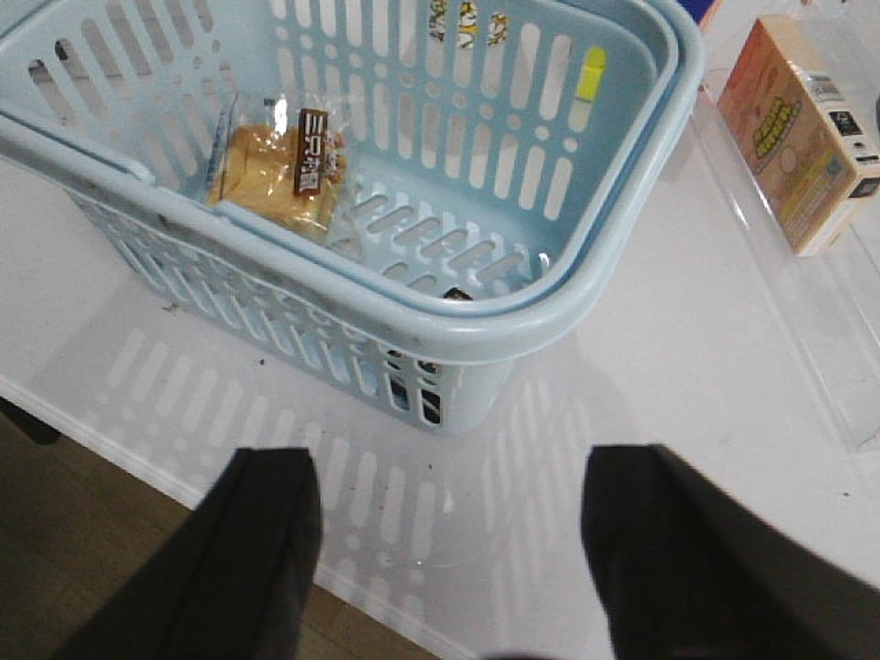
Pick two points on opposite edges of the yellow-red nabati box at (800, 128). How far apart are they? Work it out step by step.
Physical span ≈ 8.3 cm
Edges: (746, 160), (846, 102)
Apparent span = √((846 − 746)² + (160 − 102)²) = 116 px
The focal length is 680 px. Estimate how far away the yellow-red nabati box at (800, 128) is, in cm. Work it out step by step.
Distance = focal length × physical span / apparent span = 680 × 8.3 / 116 = 48.7 cm
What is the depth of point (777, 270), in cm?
47.6
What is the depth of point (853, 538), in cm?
38.0
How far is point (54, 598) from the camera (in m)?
1.091
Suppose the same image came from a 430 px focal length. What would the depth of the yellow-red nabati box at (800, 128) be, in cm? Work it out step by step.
Distance = focal length × physical span / apparent span = 430 × 8.3 / 116 = 30.8 cm
